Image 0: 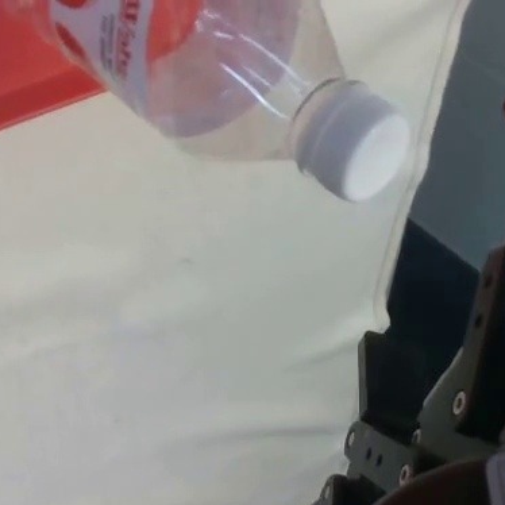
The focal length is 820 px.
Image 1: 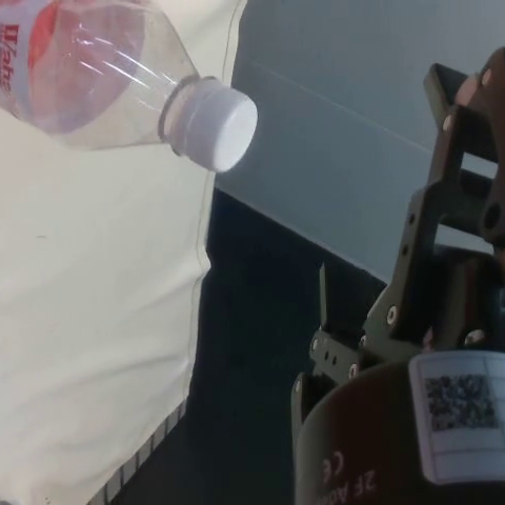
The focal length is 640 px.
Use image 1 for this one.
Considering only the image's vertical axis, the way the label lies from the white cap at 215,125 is up.
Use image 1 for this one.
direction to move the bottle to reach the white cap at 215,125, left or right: right
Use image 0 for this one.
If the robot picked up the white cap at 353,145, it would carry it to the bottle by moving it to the left in the frame.
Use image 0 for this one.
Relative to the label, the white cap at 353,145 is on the right in the image.
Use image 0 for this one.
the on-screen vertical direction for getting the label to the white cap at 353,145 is down
